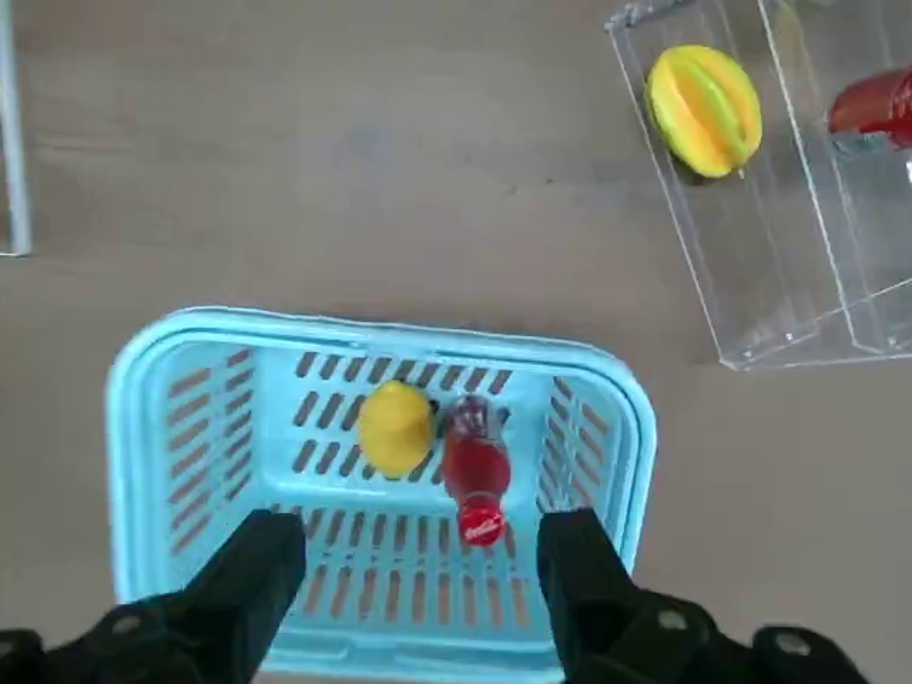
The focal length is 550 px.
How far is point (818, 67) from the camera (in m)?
0.450
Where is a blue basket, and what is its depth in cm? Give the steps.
Location: (128, 428)
Opposite edges: (109, 475), (642, 528)
Size in pixels = sqrt((642 - 109)^2 + (528 - 475)^2) = 536 px
Physical size: about 32.2 cm
Distance = focal length * physical size / size in pixels = 550 * 32.2 / 536 = 33.0 cm
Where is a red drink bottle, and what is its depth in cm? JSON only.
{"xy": [475, 472], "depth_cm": 37.1}
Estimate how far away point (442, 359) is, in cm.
31.5
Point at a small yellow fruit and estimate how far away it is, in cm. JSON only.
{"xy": [396, 428], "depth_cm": 44.9}
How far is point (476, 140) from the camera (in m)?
0.458
